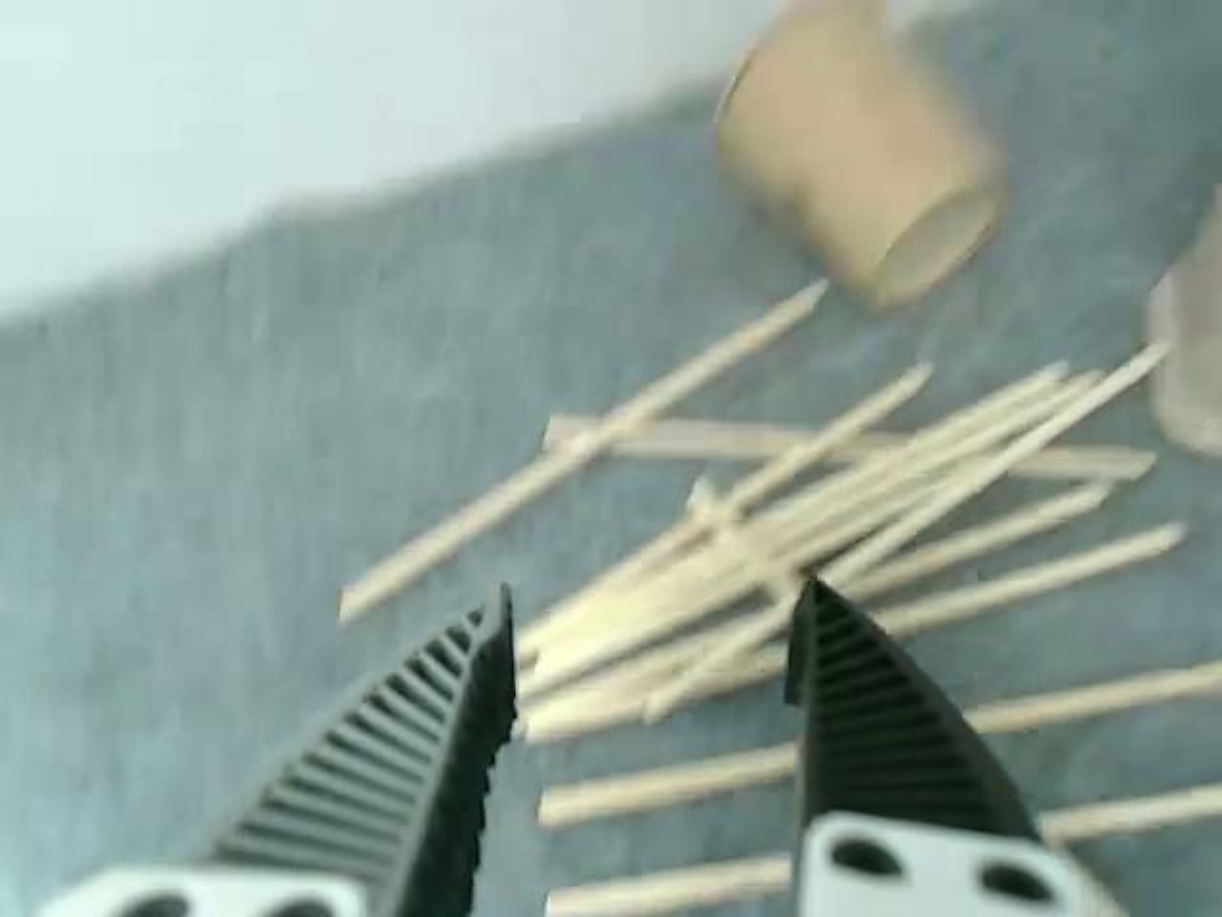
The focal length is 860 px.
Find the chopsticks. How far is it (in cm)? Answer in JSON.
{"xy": [820, 554], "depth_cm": 26.4}
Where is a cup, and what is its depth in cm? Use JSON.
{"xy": [860, 161], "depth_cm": 27.7}
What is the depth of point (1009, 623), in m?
0.247
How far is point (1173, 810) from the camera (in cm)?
21.4
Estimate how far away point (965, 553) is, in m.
0.256
